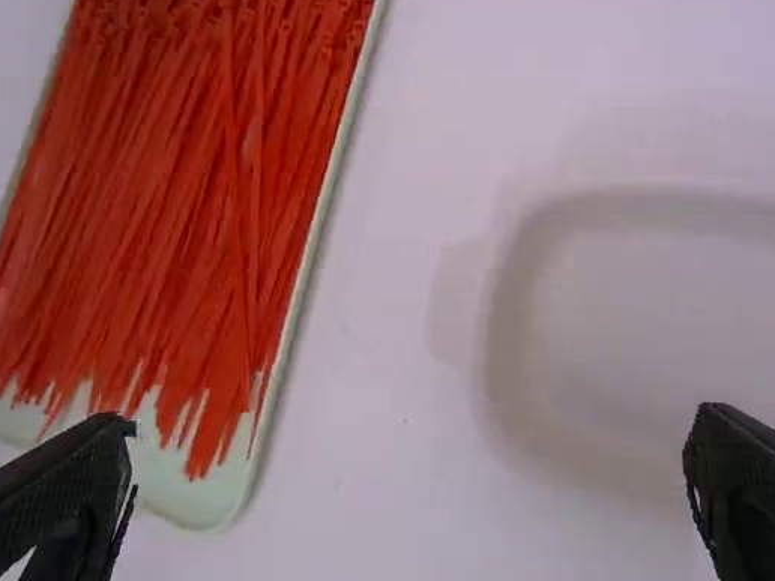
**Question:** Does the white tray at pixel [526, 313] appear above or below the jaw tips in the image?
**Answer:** above

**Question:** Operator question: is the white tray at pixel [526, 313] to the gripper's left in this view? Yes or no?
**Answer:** no

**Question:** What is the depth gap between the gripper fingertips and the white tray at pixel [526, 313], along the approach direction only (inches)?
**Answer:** around 7.3 inches

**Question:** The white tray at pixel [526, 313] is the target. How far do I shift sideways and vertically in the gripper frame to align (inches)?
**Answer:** right by 2.4 inches / down by 3.9 inches

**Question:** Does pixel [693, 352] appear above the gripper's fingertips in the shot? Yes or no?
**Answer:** yes

